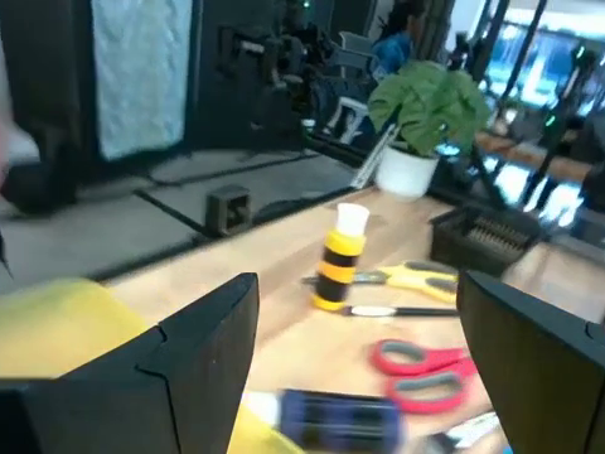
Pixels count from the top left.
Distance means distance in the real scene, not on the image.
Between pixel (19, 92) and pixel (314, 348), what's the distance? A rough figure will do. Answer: Approximately 100 inches.
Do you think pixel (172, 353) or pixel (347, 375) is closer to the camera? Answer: Pixel (172, 353).
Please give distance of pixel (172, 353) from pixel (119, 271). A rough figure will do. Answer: Approximately 14 inches.
